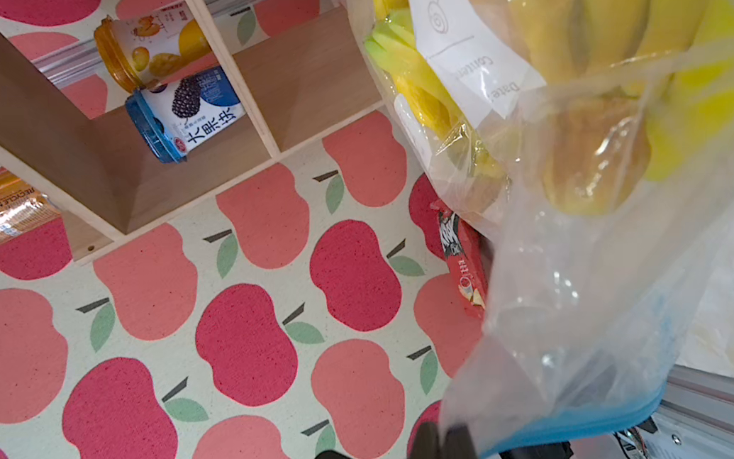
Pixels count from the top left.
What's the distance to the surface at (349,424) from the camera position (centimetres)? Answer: 85.8 cm
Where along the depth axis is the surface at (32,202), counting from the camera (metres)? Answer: 0.589 m
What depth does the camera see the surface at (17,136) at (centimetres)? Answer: 53.5 cm
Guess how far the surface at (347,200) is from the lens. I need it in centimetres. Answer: 89.4 cm
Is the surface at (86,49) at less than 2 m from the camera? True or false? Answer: True
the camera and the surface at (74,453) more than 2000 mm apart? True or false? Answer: False
